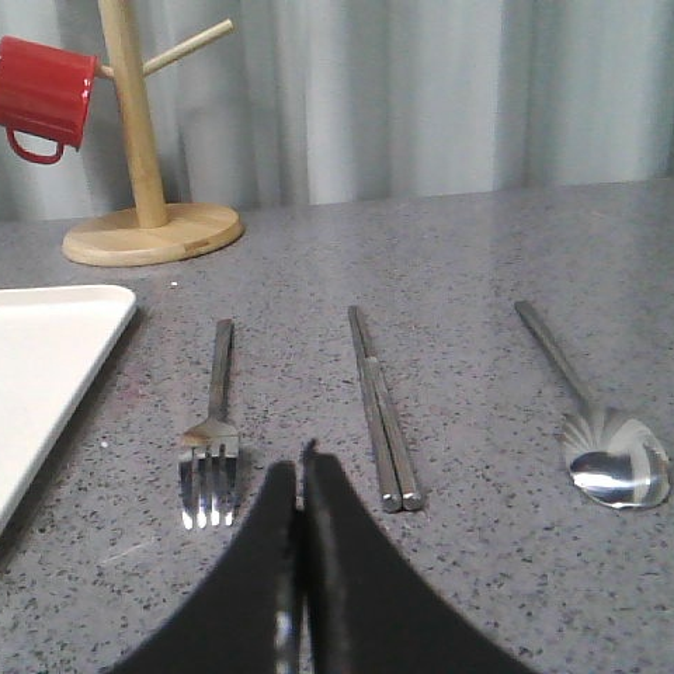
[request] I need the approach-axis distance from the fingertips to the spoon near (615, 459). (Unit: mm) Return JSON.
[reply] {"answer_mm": 128}
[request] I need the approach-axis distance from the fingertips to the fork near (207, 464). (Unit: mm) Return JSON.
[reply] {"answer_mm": 130}
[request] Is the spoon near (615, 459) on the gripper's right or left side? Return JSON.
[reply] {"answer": "right"}
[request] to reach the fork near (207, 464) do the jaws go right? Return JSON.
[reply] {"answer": false}
